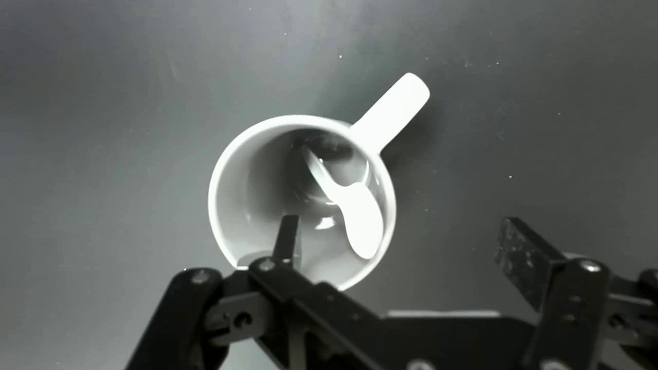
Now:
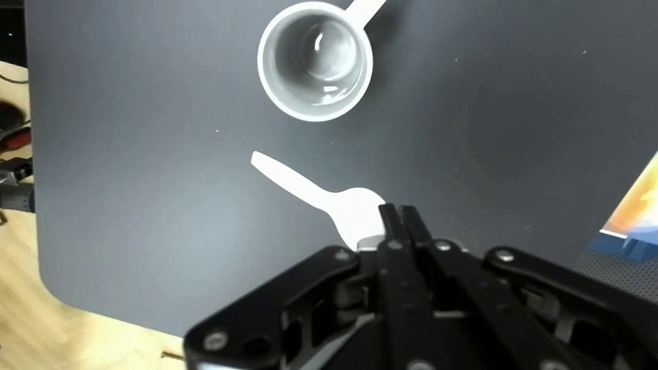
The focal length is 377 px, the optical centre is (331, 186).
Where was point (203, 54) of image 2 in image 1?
[171, 172]
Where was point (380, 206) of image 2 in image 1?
moved
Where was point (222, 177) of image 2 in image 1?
hidden
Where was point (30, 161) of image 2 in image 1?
out of view
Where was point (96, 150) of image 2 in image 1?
[34, 292]
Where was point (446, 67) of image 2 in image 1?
[498, 186]
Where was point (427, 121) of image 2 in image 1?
[475, 257]
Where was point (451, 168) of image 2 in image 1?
hidden
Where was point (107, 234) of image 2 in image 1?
out of view
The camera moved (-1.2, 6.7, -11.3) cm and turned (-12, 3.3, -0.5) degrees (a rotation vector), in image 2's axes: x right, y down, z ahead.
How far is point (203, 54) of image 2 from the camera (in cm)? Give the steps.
Match in image 1: (171, 172)
Lens distortion: small
Corrected for the turn = (171, 172) rotated by (12, -3.3, 0.5) degrees = (140, 88)
Shift in x = 140 - 203 = -63 px
Pixels from centre = 140 - 331 = -191 px
Depth = (focal length × move right - pixels from centre × move ahead) / shift = (377 × (-1.2) - (-191) × (-11.3)) / (-63) = (-452.4 - 2158.3) / (-63) = -2610.7 / (-63) = 41.4 cm
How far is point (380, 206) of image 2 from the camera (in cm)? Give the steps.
Match in image 1: it moved, so can't triangulate
Estimated depth ≈ 16.8 cm
